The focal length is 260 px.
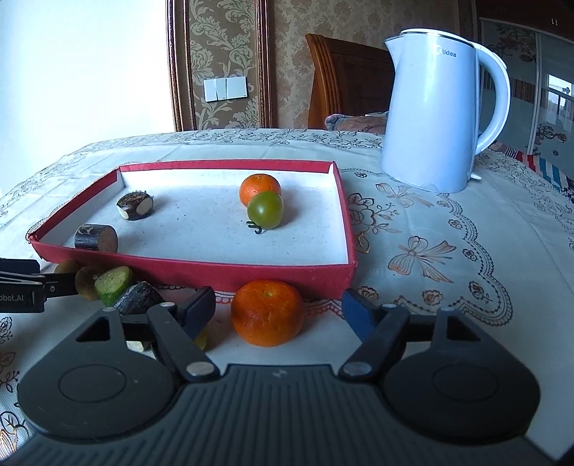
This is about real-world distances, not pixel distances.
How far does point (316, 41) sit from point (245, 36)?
0.363 metres

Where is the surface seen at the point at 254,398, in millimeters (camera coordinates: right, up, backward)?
(-5, -35, -47)

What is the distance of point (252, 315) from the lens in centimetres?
14.2

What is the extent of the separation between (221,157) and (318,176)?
207mm

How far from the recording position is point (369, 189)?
1.077 ft

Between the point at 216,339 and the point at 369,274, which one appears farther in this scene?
the point at 369,274

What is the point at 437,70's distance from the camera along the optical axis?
26.2 cm

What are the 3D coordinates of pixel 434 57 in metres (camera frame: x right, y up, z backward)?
(0.207, 0.223, -0.255)

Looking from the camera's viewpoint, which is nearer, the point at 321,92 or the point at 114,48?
the point at 114,48

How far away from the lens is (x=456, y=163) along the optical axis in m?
0.313

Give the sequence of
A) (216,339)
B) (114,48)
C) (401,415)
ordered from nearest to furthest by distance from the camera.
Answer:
(401,415)
(216,339)
(114,48)

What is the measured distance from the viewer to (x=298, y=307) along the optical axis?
14.8cm

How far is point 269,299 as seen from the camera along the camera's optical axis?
5.82 inches

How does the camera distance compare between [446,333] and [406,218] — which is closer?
[446,333]

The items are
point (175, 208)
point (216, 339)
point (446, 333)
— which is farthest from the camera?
point (175, 208)

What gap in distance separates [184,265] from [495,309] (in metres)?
0.242

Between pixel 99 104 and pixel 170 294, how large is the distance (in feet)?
3.207

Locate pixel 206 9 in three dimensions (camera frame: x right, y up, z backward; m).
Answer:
(-0.271, 0.817, -0.732)

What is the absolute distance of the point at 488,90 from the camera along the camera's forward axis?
7.303 ft

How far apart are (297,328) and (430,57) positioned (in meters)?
0.361

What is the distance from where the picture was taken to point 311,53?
104.5cm

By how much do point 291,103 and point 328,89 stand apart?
0.190 metres

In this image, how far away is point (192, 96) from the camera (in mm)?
884
